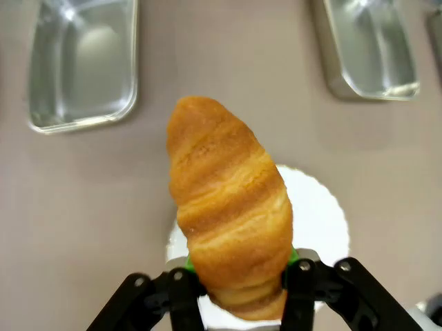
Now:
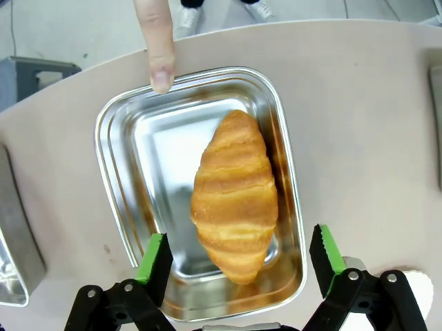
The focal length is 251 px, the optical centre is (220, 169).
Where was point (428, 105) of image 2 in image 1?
[308, 17]
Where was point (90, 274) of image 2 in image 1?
[8, 120]
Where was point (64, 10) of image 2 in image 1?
out of view
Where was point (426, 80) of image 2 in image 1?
[307, 0]
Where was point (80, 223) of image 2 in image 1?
[17, 76]
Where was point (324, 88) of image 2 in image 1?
out of view
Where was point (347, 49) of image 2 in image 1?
out of view
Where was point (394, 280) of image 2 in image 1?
on the gripper
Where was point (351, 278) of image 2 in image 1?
on the gripper
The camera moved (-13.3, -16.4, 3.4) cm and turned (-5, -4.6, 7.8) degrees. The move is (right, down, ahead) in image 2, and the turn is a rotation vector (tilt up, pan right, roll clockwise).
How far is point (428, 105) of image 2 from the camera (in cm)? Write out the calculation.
Same point in image 1: (308, 17)
Lens distortion: too large to triangulate
Estimated depth ≈ 21.1 cm
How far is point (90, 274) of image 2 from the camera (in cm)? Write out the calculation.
Same point in image 1: (8, 120)
Lens distortion: too large to triangulate
Estimated depth ≈ 22.9 cm
